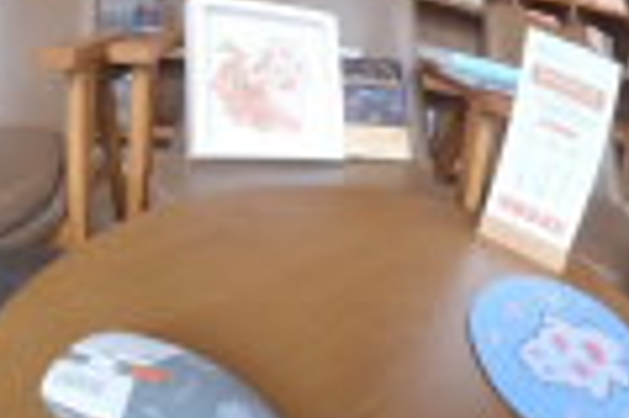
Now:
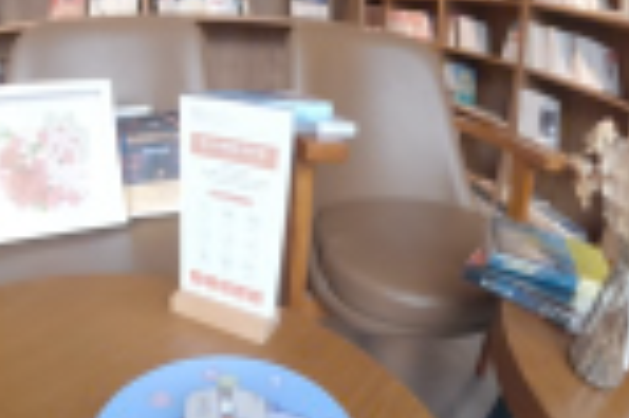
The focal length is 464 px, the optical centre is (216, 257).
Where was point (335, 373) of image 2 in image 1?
[615, 305]
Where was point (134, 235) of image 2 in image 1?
[348, 173]
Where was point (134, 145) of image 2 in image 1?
[350, 85]
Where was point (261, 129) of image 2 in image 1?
[592, 72]
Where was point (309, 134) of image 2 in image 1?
hidden
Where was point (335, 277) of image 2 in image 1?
hidden
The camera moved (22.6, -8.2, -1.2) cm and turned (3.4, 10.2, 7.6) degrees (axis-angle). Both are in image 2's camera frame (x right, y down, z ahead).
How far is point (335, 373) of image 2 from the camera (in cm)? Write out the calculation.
Same point in image 1: (615, 305)
Lens distortion: too large to triangulate
Depth ~ 39.5 cm
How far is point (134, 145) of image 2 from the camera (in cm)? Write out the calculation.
Same point in image 1: (350, 85)
Lens distortion: too large to triangulate
Depth ~ 88.9 cm
